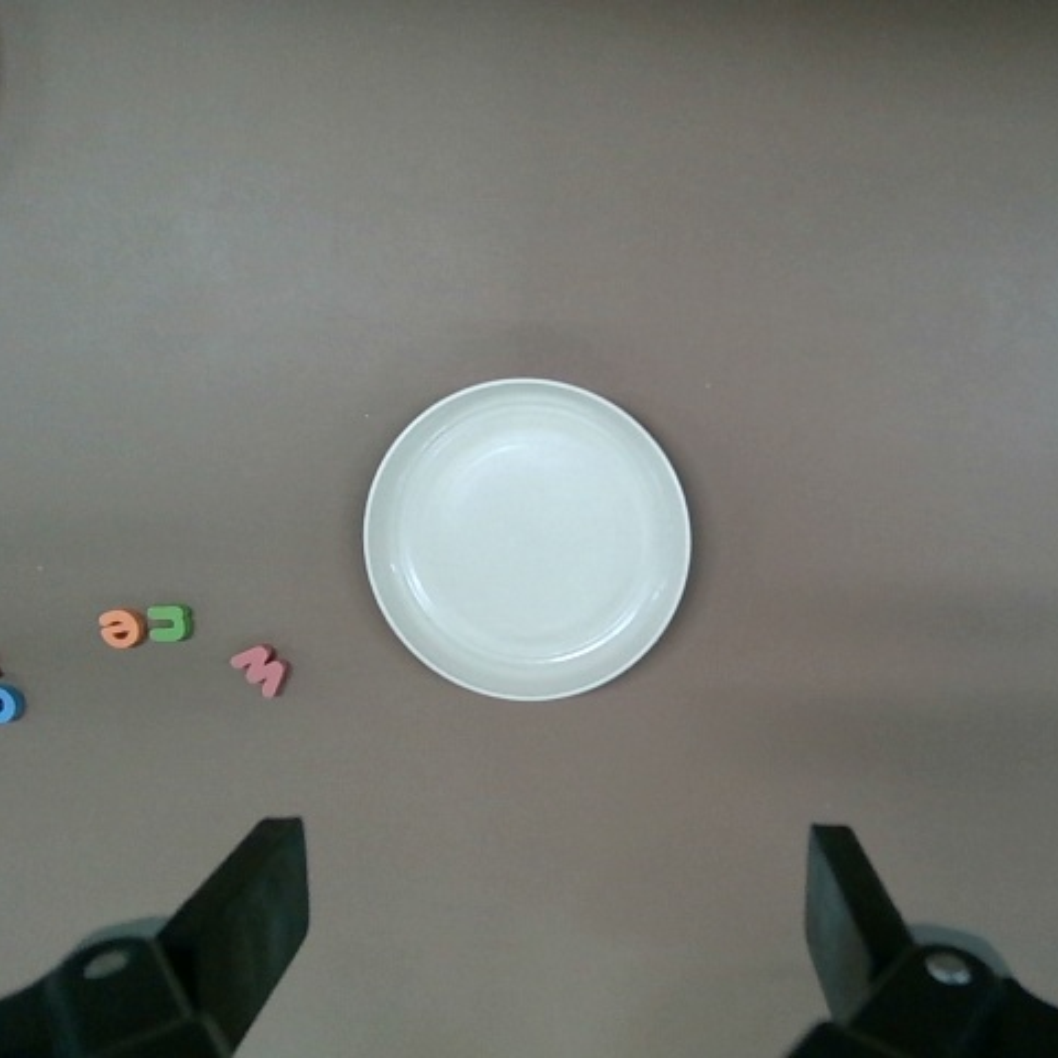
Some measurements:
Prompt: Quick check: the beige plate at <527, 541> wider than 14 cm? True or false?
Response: True

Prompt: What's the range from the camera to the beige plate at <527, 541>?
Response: 53.5 cm

